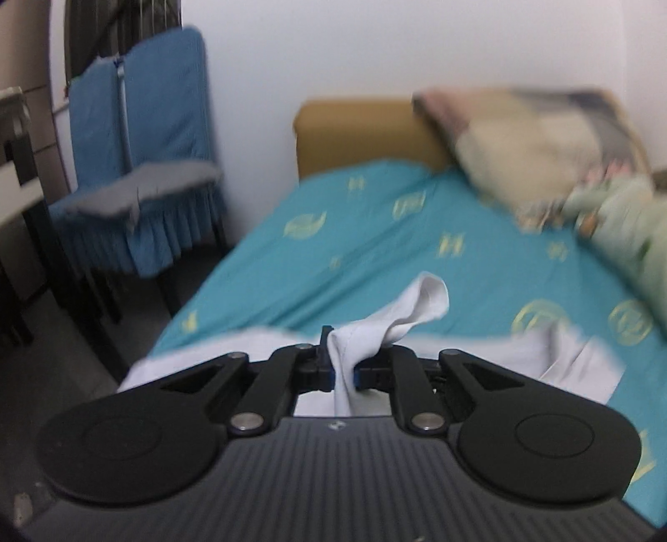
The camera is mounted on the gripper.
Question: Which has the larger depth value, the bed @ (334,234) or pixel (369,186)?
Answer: pixel (369,186)

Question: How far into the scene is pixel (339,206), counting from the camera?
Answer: 56.7 cm

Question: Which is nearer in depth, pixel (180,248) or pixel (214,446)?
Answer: pixel (214,446)

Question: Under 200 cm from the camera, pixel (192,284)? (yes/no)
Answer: yes

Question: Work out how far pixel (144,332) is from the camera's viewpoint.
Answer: 87.3 cm

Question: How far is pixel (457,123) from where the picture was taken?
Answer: 60.1 cm

